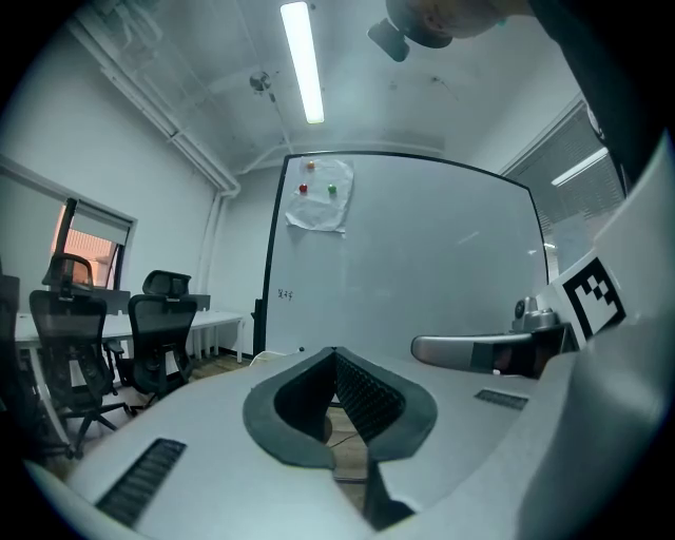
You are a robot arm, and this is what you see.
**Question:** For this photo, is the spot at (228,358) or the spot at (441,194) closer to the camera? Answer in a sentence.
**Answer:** Depth-wise, of the spot at (228,358) and the spot at (441,194), the nearer is the spot at (441,194).

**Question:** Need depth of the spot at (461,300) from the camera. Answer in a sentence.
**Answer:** The range from the camera to the spot at (461,300) is 41.4 centimeters.

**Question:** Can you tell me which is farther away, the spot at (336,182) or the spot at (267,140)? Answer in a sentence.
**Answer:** Ranking the spot at (336,182) and the spot at (267,140) by depth, the farther comes out as the spot at (267,140).

